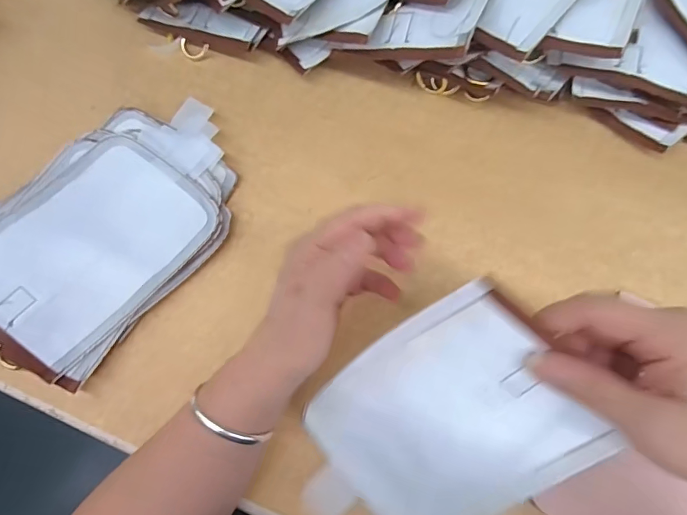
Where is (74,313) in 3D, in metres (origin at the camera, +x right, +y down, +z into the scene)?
(-0.207, 0.043, 0.338)

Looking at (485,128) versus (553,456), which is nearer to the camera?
(553,456)

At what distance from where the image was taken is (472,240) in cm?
38.0

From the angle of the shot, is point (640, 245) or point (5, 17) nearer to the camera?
point (640, 245)

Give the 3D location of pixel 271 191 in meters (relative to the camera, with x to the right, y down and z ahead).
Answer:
(-0.064, -0.057, 0.395)

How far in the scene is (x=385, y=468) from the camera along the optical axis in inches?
11.97

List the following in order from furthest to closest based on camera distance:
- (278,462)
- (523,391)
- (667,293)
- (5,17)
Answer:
(5,17)
(667,293)
(278,462)
(523,391)

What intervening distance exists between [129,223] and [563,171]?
0.365m

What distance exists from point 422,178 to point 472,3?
13.4 centimetres

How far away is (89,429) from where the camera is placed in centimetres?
33.4

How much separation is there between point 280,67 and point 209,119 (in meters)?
0.087

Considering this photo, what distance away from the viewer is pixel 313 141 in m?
0.406

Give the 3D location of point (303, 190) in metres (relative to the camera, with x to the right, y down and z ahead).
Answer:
(-0.036, -0.059, 0.396)

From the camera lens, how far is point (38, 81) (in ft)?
1.426

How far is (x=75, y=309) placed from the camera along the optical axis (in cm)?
33.9

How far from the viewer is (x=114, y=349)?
0.347 m

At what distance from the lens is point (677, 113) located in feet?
1.252

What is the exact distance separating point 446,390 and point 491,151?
0.232 meters

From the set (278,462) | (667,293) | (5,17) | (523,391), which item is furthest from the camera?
(5,17)

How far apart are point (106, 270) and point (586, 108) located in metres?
0.428

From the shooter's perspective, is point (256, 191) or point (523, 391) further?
point (256, 191)

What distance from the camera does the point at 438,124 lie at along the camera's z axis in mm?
408

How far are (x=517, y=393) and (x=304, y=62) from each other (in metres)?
0.317
